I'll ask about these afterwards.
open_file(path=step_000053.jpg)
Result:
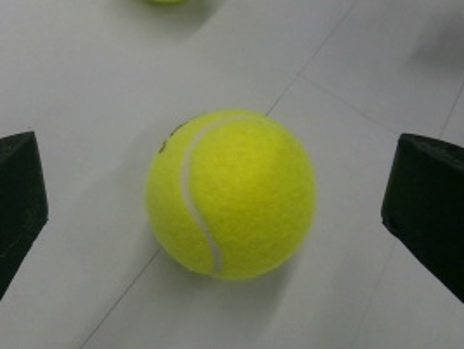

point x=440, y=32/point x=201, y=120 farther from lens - point x=440, y=32
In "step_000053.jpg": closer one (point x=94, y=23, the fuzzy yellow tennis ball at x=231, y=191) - the fuzzy yellow tennis ball at x=231, y=191
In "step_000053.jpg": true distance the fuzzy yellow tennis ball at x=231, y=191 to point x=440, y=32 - 26 cm
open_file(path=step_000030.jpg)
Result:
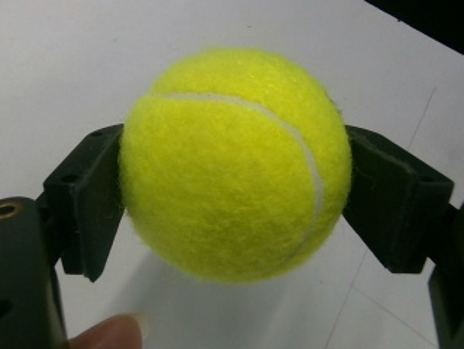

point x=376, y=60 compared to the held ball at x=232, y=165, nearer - the held ball at x=232, y=165
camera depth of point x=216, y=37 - 24 cm
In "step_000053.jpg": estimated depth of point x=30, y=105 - 19 cm
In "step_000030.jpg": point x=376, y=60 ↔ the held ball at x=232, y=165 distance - 24 cm
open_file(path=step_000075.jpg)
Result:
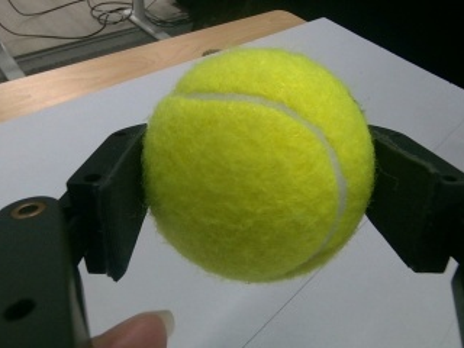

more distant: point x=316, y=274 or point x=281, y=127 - point x=316, y=274
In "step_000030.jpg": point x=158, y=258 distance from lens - 16 cm
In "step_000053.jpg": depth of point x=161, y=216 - 13 cm
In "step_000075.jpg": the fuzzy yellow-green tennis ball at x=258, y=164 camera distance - 8 cm
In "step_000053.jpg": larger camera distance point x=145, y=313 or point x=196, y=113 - point x=196, y=113
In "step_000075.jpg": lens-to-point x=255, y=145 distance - 8 cm
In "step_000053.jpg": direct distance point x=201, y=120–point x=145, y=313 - 8 cm
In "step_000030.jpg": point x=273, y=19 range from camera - 26 cm
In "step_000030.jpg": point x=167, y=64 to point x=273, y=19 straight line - 11 cm
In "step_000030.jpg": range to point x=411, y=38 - 29 cm
